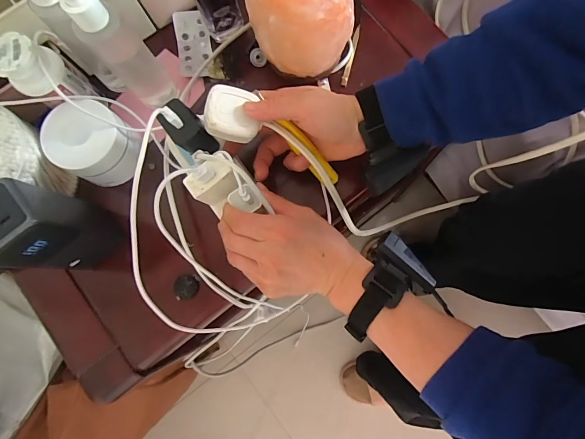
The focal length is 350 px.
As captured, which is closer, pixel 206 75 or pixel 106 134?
pixel 106 134

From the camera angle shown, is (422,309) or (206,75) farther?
(206,75)

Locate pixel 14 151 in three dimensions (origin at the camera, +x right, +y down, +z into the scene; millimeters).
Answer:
(-269, -66, 360)

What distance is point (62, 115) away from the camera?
377mm

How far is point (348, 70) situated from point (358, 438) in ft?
2.654

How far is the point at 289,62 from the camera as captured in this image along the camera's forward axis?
0.373 meters

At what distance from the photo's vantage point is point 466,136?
31.2 centimetres

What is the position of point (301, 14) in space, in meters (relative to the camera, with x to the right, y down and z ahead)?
(0.008, -0.181, 0.311)

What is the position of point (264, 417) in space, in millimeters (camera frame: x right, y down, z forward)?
(-70, 508, 905)

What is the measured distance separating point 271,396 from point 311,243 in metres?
0.689

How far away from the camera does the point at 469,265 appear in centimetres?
49.9

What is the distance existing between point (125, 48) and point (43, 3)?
0.066 meters

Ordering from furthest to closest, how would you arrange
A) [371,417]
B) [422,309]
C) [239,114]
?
[371,417], [239,114], [422,309]

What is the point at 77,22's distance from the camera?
30.5 cm

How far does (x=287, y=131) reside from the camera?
1.164 ft

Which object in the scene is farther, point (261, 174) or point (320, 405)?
point (320, 405)

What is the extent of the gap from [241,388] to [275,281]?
2.310 feet

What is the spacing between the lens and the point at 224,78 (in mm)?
434

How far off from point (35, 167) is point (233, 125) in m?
0.204

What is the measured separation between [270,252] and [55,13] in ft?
0.927

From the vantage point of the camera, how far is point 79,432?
1.788 feet

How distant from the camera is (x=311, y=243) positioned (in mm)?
315

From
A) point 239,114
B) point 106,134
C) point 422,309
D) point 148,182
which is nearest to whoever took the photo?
point 422,309
